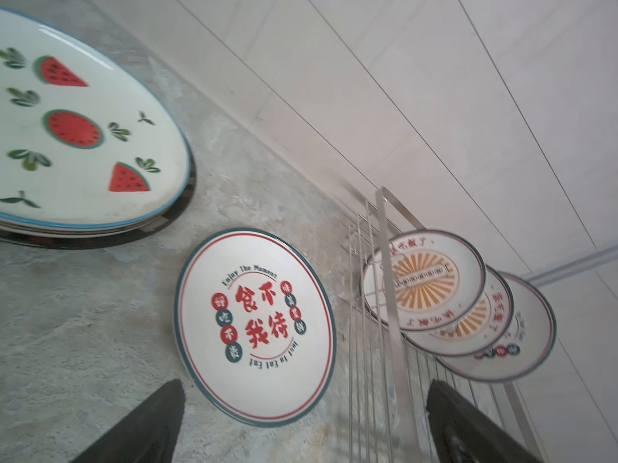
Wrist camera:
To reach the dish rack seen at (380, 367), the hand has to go right.
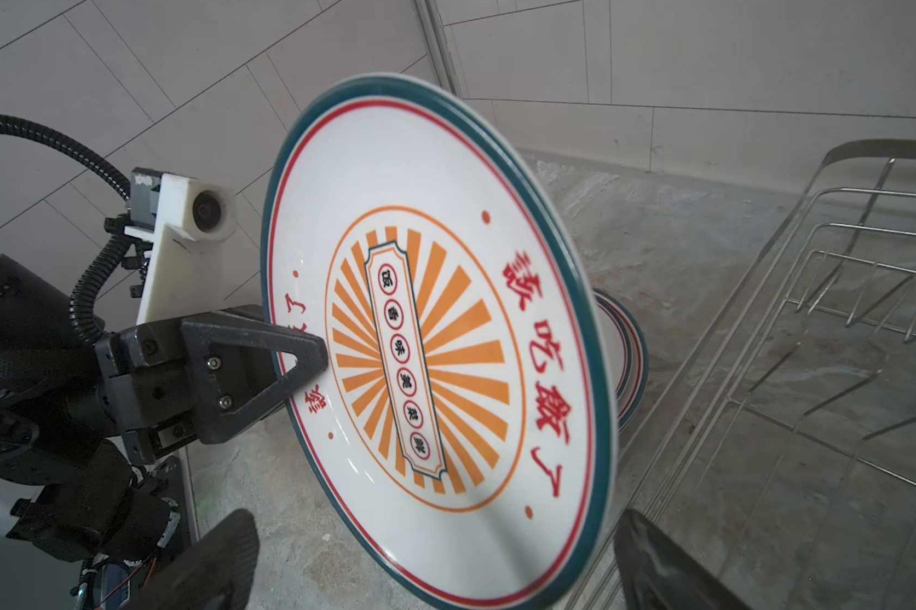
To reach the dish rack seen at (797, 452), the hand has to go right.
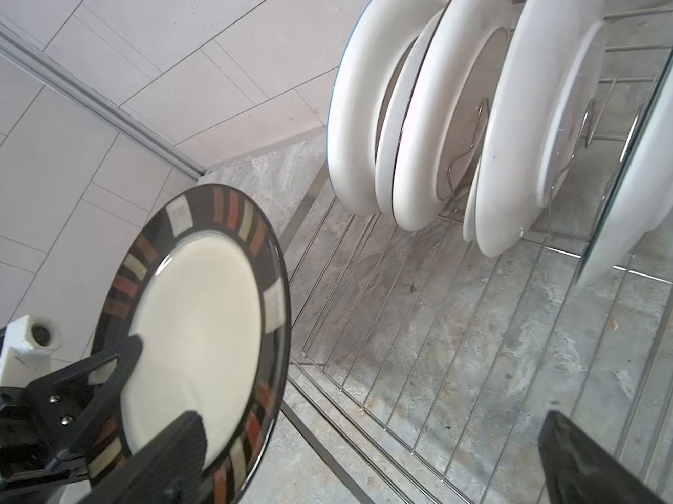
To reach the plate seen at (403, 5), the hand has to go right.
